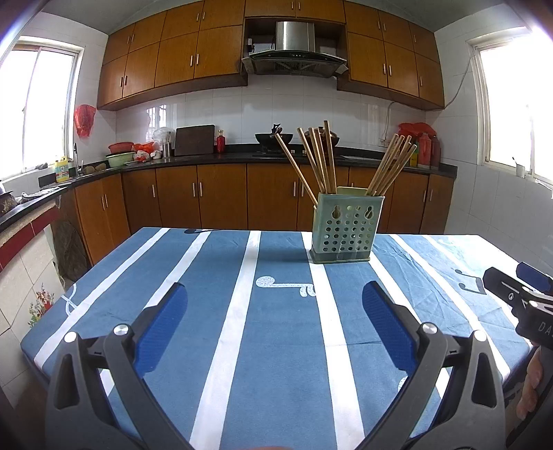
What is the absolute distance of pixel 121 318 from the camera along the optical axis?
22.7cm

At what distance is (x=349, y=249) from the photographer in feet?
1.325

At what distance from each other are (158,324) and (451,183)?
2.228 meters

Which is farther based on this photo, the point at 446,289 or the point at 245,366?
the point at 446,289

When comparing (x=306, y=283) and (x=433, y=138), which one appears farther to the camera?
(x=433, y=138)

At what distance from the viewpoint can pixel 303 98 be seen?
1.753 m

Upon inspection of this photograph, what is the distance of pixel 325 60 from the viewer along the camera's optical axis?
1.257 meters

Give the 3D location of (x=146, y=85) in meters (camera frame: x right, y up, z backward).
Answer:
(-1.170, 1.271, -1.340)

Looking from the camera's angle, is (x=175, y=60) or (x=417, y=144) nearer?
(x=175, y=60)

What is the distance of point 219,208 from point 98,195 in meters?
0.995

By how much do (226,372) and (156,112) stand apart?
2.414 m

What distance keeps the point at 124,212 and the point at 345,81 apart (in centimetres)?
225.0

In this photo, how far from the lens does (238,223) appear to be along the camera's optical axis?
1600 millimetres

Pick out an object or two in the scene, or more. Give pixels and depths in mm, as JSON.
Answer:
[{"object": "blue striped tablecloth", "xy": [277, 329], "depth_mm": 250}, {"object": "green utensil holder", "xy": [345, 231], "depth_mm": 385}]

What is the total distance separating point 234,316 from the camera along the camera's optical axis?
0.885 feet

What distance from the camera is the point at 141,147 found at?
175.9cm

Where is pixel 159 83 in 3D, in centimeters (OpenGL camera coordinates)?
(-102.7, 125.0, -134.6)

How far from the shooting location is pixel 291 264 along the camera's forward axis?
0.405m
